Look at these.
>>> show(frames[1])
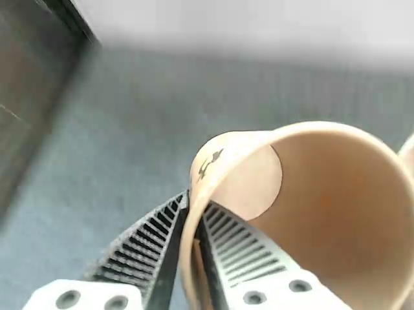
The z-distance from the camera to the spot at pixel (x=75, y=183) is 410 mm.
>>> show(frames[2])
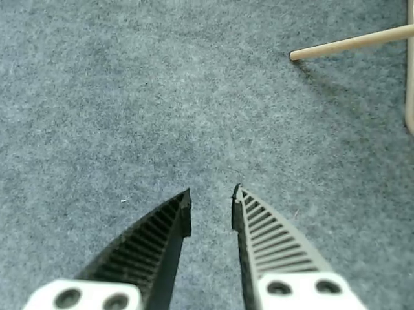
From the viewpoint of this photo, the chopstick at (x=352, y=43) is 148 mm away.
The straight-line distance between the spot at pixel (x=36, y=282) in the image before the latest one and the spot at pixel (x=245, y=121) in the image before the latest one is 332 mm.
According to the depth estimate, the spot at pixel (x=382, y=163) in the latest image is 157 mm from the camera.
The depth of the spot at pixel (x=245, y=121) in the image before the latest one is 377 mm.
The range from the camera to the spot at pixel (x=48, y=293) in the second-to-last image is 74 mm.
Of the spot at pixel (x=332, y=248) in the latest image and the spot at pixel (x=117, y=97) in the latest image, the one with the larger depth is the spot at pixel (x=117, y=97) in the latest image.
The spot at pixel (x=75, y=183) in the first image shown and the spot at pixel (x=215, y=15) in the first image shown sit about 305 mm from each other.
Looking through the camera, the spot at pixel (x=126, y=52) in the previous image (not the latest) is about 488 mm away.
